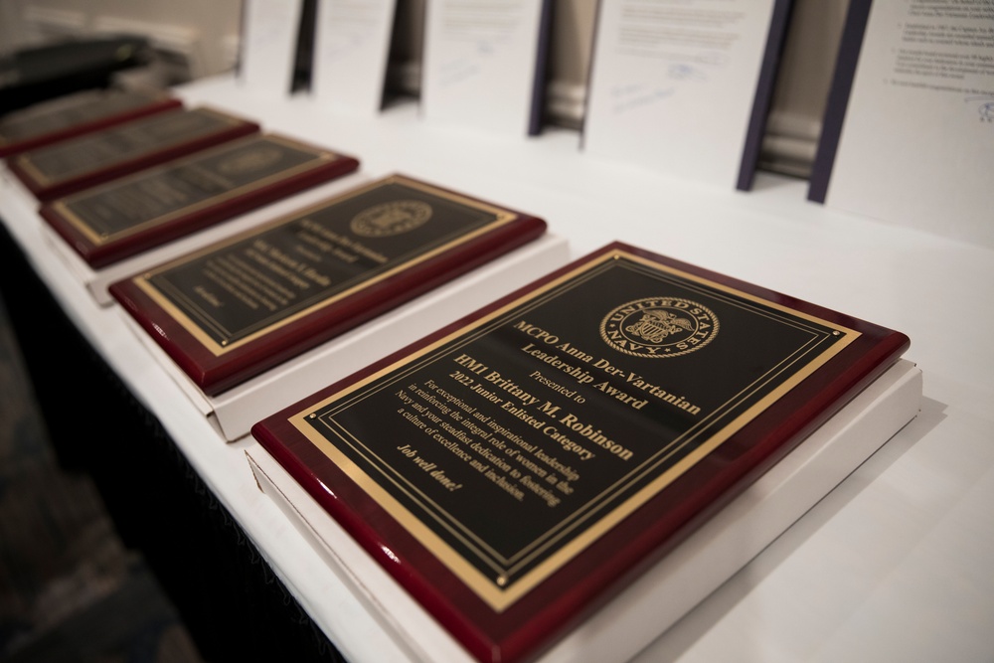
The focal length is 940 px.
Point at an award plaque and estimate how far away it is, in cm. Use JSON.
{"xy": [315, 276], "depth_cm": 48.4}
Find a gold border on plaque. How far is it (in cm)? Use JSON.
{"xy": [622, 508], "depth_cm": 32.0}
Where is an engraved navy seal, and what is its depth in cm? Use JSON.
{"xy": [659, 327], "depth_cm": 39.8}
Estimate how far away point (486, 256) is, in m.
0.494
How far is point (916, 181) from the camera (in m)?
0.494
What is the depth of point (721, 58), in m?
0.556
